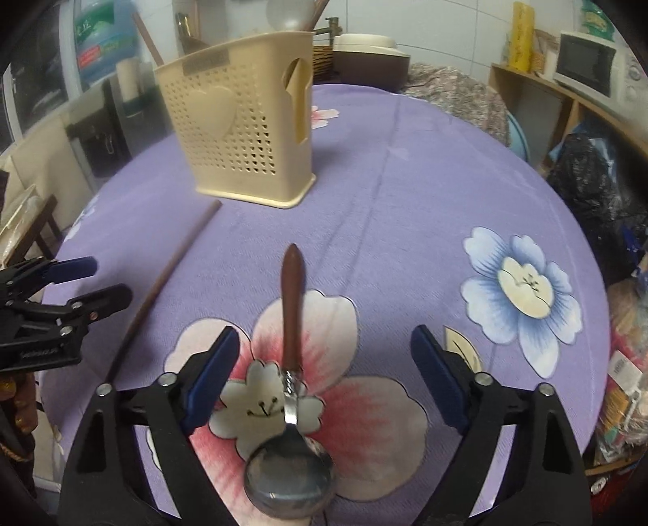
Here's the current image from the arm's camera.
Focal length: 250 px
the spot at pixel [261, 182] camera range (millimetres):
215
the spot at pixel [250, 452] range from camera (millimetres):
102
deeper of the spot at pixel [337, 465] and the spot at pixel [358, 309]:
spot at pixel [358, 309]
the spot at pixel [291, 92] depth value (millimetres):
157
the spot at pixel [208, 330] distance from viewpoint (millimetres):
150
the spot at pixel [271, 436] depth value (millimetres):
109
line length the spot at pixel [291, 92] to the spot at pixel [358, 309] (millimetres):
166
